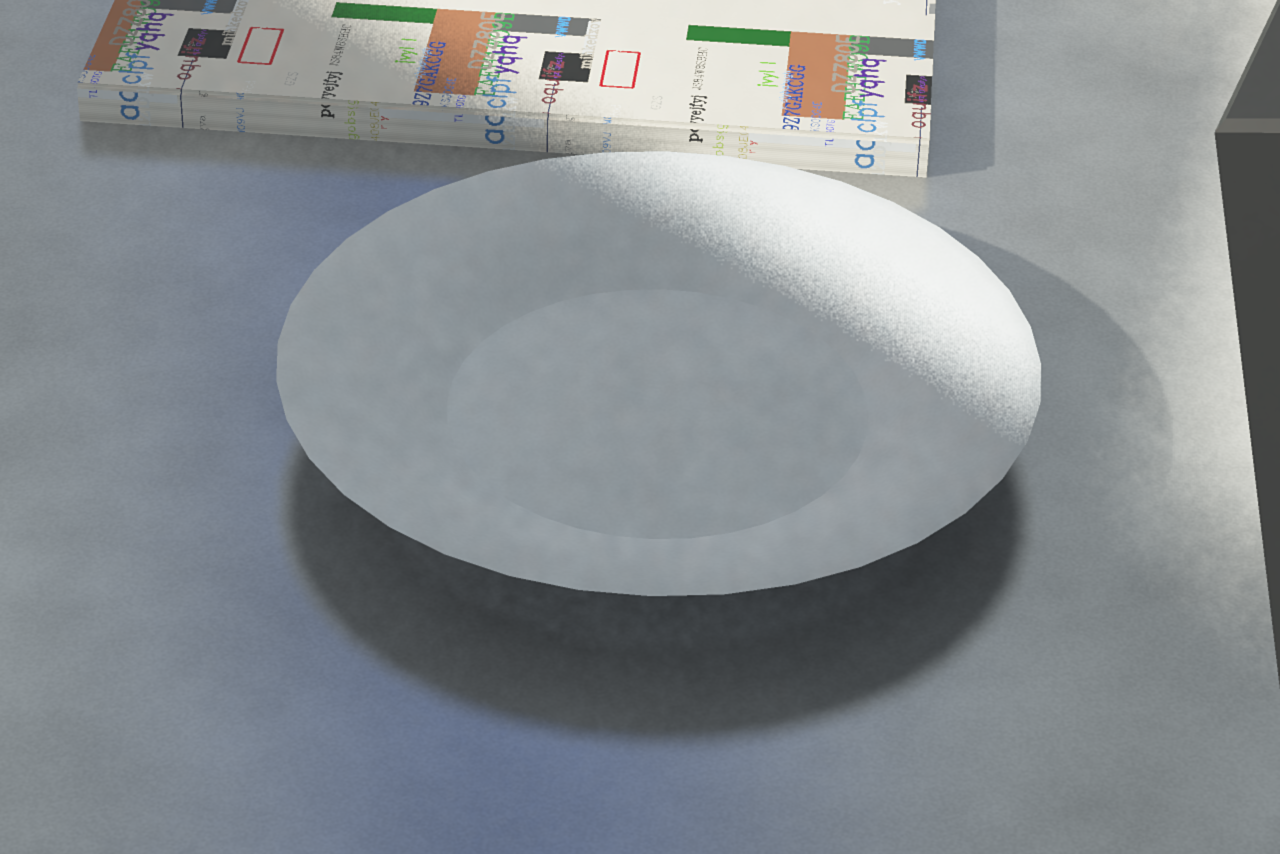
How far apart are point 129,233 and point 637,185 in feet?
0.354

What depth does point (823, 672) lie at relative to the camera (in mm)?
592

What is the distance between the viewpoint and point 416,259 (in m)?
0.671

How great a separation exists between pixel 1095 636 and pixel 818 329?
0.101 metres

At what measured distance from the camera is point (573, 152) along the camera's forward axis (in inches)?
28.72

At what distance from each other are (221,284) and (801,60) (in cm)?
14.6

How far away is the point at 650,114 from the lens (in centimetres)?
72.6

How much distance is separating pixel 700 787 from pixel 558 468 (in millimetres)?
88

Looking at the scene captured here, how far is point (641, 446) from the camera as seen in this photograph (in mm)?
638

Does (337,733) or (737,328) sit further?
(737,328)

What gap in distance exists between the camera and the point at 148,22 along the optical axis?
75.4 cm

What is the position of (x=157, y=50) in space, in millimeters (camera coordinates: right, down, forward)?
(-108, -84, 744)

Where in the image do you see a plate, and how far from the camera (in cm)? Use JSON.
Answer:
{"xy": [658, 373], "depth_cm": 65.7}

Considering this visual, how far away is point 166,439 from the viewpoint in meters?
0.643

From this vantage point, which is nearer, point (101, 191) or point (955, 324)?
point (955, 324)

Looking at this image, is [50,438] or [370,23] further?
[370,23]

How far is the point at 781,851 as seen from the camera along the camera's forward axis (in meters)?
0.555

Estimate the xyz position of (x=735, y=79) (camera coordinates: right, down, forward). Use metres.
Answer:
(0.021, -0.077, 0.739)
